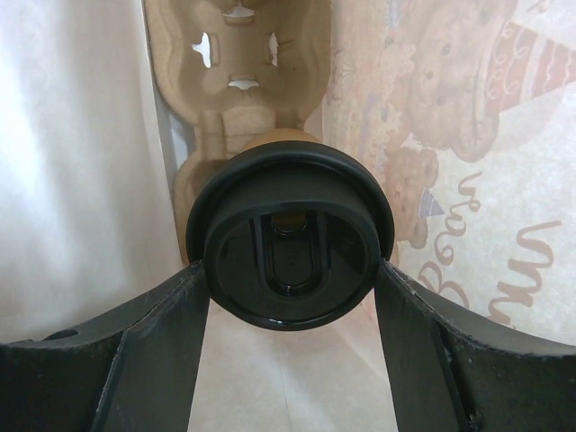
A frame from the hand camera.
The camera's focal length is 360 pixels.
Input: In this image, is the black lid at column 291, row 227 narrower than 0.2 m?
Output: yes
